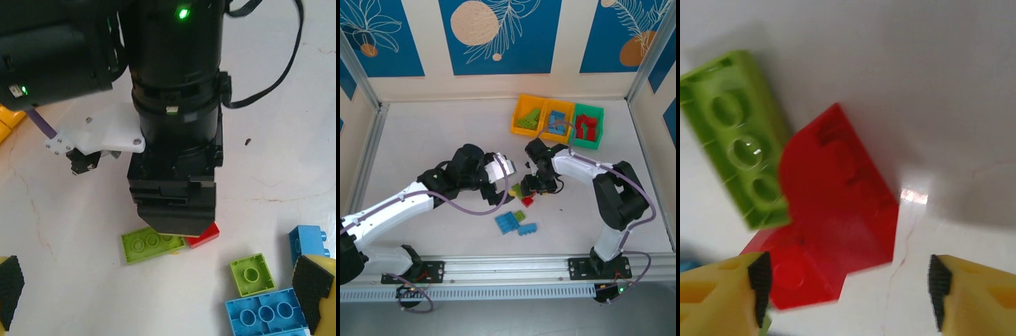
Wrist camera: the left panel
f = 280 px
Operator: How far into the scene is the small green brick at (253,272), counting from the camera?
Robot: 25.9 centimetres
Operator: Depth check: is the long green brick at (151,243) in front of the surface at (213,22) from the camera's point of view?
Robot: no
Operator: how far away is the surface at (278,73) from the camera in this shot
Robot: 38.6 centimetres
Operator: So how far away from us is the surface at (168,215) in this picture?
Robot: 20.9 centimetres
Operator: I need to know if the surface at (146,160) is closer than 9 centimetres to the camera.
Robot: no
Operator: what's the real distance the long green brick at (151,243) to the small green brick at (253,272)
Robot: 10.3 centimetres
